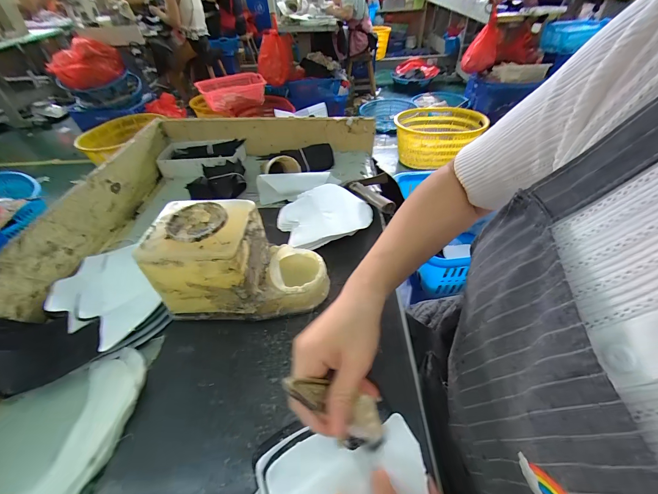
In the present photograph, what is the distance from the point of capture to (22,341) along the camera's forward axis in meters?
0.369

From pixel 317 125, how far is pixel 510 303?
66.2cm

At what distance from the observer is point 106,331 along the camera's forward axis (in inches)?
14.68

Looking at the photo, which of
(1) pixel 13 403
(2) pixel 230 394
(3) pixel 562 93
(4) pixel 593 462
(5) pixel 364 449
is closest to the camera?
(4) pixel 593 462

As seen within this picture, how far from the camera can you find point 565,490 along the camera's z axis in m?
0.147

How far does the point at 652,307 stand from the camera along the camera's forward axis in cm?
13.4

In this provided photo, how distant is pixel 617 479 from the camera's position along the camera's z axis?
0.127 m

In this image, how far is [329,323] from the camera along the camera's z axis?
23.5cm

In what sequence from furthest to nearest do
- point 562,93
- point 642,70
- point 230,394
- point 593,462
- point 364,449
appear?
point 230,394 > point 364,449 > point 562,93 > point 642,70 > point 593,462

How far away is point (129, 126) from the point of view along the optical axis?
2.327m

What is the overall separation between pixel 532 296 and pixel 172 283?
34.0 cm

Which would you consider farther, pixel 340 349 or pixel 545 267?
pixel 340 349

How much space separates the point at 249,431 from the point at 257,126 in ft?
2.202

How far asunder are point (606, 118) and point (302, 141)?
2.248 feet

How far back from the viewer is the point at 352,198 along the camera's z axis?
552mm

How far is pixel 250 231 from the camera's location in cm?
35.6

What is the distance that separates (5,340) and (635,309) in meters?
0.596

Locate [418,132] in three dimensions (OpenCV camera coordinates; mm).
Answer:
(681, -872, 2245)

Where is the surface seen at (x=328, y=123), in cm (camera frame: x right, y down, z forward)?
(-0.1, -30.7, 73.4)

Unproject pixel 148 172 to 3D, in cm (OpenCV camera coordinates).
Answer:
(-41.7, -17.3, 68.0)

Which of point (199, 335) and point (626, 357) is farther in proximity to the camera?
point (199, 335)

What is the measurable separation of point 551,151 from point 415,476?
0.276 metres

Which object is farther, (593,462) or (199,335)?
(199,335)
